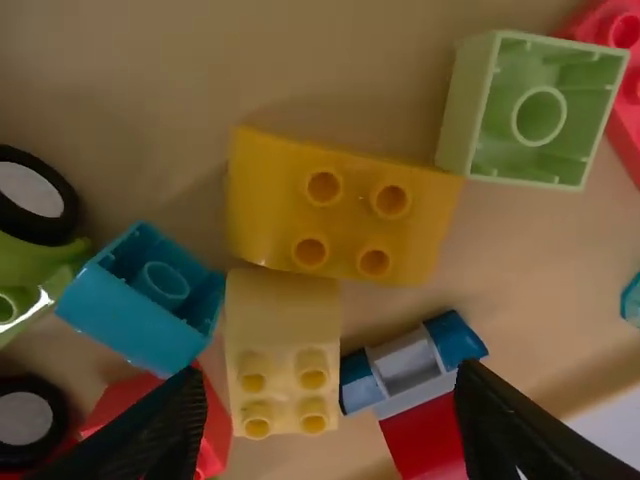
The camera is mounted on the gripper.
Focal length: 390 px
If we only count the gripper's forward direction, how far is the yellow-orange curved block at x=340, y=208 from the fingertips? 2.1 centimetres
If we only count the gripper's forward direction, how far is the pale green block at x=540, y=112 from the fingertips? 2.8 centimetres
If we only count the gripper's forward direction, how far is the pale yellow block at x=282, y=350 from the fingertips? 1.5 centimetres
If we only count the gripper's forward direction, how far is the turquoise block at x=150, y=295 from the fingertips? 1.0 centimetres
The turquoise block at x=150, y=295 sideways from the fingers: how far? 4.4 centimetres left
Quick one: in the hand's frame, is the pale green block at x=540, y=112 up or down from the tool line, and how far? 6.0 centimetres up
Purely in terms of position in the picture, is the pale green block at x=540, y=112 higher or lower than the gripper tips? higher
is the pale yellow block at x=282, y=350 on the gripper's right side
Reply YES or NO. NO
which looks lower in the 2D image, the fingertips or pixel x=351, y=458 pixel x=351, y=458
